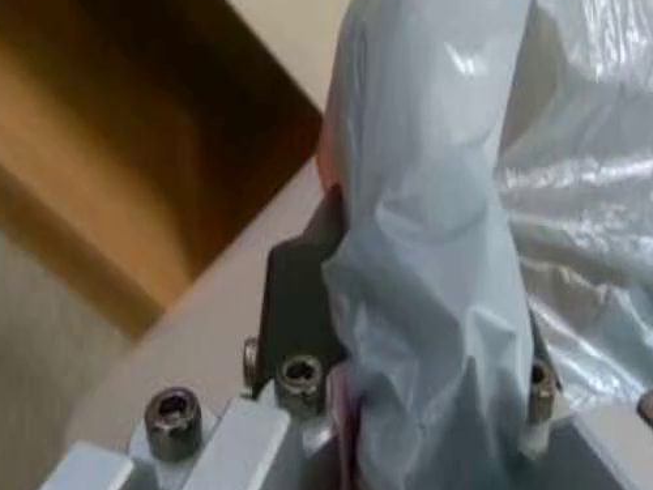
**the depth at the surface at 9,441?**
roughly 46.8 cm

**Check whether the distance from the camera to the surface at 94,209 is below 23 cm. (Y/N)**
N

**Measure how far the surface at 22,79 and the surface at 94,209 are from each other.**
roughly 9.7 cm

